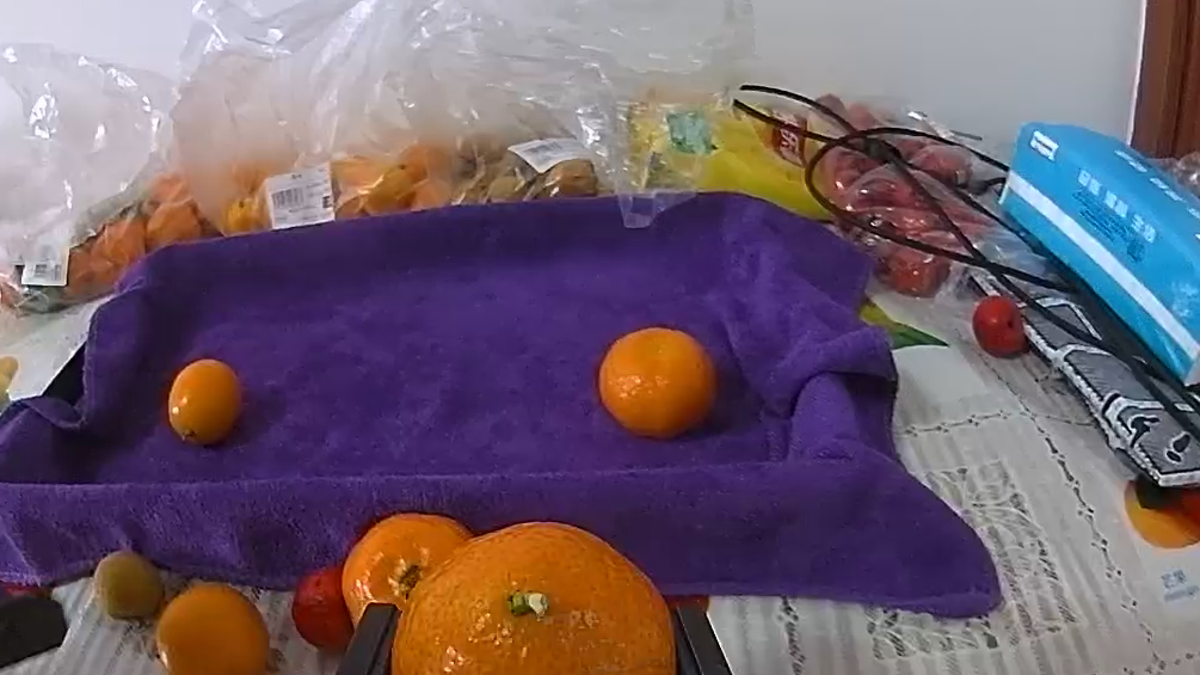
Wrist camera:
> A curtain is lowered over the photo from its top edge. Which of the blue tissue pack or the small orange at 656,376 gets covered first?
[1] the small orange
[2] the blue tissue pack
2
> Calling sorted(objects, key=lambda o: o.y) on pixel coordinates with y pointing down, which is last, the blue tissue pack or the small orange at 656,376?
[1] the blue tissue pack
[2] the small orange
2
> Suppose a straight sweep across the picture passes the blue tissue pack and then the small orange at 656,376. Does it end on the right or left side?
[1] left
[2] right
1
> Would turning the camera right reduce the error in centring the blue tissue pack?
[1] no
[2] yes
2
